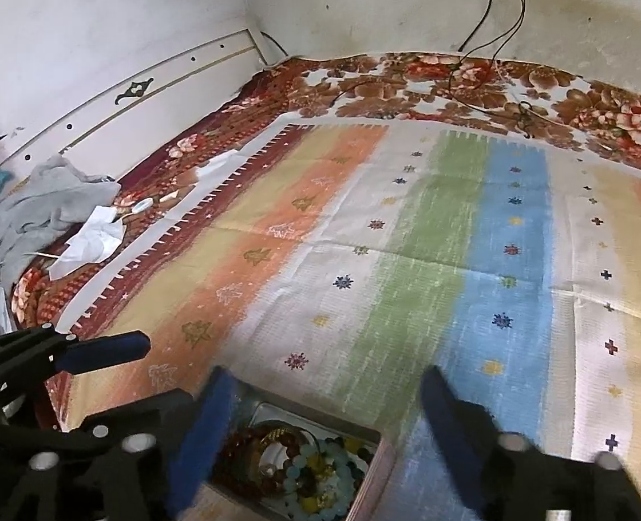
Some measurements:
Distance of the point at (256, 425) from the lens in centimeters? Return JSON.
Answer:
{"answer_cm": 29.7}
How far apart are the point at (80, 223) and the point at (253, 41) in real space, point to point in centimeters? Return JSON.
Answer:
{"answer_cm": 100.2}
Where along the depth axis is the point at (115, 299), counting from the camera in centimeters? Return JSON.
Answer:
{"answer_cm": 47.0}
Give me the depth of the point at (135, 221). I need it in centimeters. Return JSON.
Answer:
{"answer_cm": 62.6}
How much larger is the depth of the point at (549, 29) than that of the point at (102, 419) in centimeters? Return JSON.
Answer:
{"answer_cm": 59.7}
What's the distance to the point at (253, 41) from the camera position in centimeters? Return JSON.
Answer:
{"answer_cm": 120.8}
